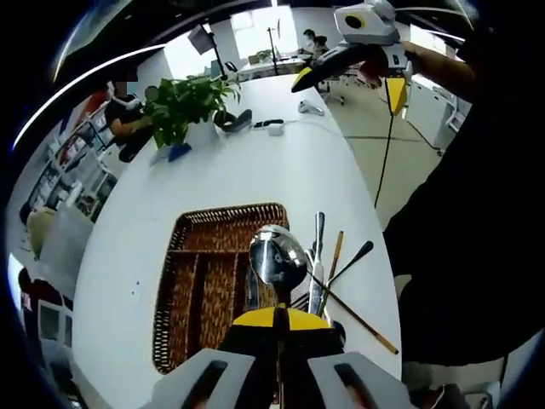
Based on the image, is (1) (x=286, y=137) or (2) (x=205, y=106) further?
(1) (x=286, y=137)

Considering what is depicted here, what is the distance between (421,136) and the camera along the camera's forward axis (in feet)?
5.50

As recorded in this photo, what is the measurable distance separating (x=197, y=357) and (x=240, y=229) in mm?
339

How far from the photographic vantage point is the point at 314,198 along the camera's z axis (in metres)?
0.41

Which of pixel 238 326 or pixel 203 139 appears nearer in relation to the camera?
pixel 238 326

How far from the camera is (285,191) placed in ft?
1.41

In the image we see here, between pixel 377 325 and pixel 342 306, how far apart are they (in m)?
0.08

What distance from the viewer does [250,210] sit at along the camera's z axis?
0.36 meters

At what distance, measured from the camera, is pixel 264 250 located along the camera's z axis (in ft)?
0.46

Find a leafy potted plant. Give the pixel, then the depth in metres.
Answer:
(186, 104), 0.423 metres

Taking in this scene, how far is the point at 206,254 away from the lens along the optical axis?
0.32 m

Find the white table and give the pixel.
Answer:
[255, 170]

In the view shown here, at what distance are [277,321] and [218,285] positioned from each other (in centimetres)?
27.0

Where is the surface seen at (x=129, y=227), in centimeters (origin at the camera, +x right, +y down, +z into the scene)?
(-54.7, 1.8, 46.5)

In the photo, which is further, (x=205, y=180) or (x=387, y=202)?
(x=387, y=202)

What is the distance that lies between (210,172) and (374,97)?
3.51 meters

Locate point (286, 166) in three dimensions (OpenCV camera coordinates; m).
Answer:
(0.010, -0.153, 0.481)

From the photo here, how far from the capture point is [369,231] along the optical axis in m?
0.34

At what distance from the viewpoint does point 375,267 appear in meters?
0.30

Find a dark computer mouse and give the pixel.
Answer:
(235, 124)
